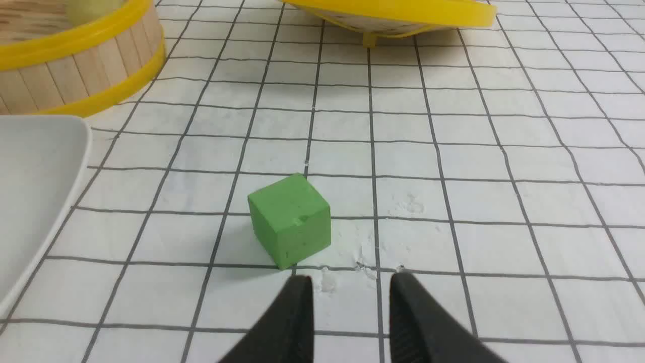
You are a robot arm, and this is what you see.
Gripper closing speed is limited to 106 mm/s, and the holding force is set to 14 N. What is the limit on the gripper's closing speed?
The gripper's closing speed is limited to 106 mm/s.
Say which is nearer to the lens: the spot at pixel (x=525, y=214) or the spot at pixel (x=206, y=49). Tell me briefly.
The spot at pixel (x=525, y=214) is in front.
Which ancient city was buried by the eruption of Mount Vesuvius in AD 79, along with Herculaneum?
Pompeii was buried by the eruption of Mount Vesuvius in AD 79.
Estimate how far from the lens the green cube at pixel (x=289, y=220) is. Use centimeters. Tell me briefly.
About 24.8 centimeters.
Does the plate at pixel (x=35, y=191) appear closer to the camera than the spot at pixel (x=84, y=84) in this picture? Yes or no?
Yes
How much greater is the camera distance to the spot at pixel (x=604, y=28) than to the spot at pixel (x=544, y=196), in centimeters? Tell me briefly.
Around 19.3 centimeters deeper.
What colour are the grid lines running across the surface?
The grid lines are black.
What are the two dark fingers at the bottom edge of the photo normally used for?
They are normally used for gripping and picking up objects.
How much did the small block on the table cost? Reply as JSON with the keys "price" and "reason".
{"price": null, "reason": "The photo can't show what the block cost."}
